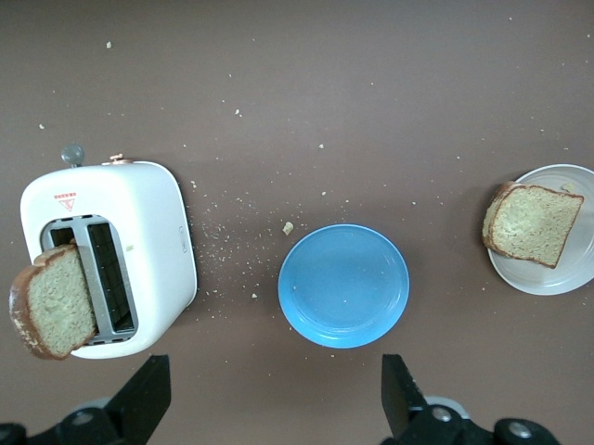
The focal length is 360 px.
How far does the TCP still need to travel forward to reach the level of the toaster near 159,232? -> Still 0.273 meters.
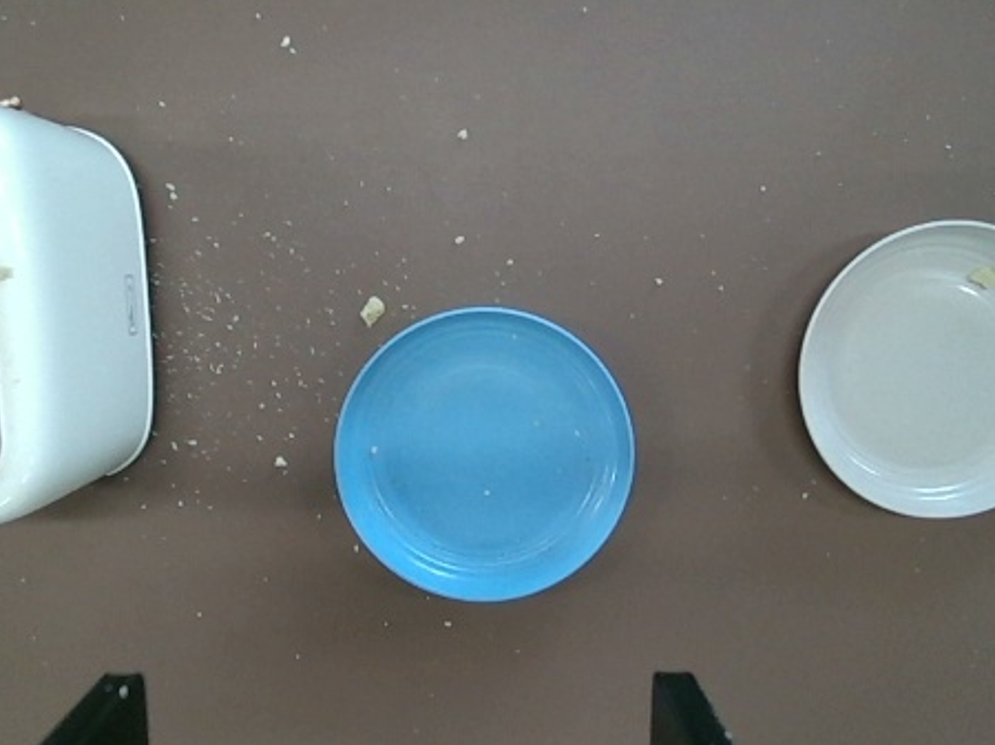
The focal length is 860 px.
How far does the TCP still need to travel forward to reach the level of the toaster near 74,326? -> Still 0.299 meters.
